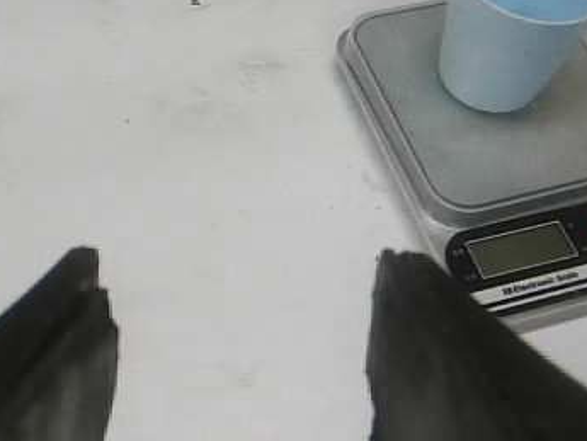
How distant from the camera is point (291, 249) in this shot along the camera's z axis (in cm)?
44.6

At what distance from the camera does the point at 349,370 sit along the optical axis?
0.414m

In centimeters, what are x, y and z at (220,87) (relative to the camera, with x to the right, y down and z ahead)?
(-4.4, -8.0, 49.9)

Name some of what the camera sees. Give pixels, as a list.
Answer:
- cup [521,9]

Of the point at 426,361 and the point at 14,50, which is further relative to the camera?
the point at 14,50

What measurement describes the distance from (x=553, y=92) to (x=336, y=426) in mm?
221

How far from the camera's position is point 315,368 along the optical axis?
413 millimetres

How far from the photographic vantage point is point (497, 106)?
1.478 ft

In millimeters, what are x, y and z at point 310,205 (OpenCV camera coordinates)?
(9, -8, 462)

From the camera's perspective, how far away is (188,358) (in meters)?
0.408

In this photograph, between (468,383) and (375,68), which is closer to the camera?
(468,383)

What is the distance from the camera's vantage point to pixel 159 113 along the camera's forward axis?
1.586 ft

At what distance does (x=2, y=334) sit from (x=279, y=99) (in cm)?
41.6

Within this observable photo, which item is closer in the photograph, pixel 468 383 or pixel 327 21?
pixel 468 383

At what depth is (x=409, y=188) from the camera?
0.450 m

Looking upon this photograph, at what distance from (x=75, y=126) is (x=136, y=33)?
82 millimetres

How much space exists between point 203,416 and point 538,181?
0.675 ft

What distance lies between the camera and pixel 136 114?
1.580ft
